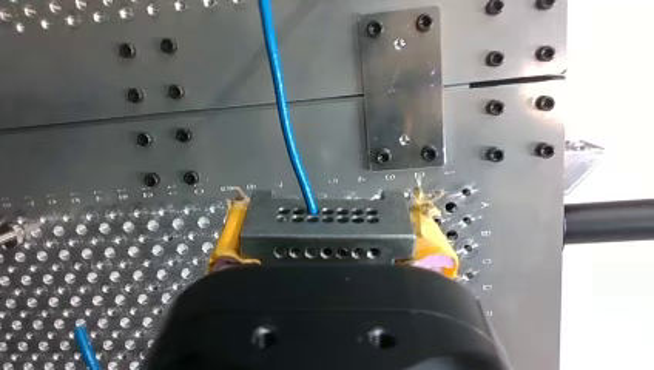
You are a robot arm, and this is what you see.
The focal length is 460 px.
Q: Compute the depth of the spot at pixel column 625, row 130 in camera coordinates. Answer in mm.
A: 319 millimetres
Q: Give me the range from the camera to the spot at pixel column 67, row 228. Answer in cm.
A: 36.5 centimetres
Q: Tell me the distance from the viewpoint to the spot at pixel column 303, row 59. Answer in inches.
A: 12.1 inches
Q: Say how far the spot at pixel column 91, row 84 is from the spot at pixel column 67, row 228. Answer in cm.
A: 11.6 centimetres
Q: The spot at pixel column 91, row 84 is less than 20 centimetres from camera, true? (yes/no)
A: no
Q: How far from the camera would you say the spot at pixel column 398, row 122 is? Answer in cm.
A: 30.5 centimetres
